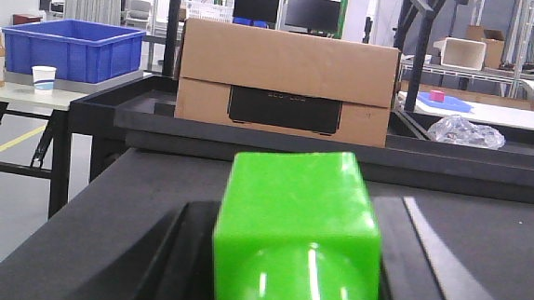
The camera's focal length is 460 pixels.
the green block at (295, 230) ↔ the paper cup at (45, 78) distance:
1502mm.
measured depth of the green block at (295, 230):
81mm.
the cardboard box at (287, 76) major axis length:
455mm.
estimated width of the cardboard box at (287, 76):
211mm.
the cardboard box at (287, 76) camera range:
972mm.
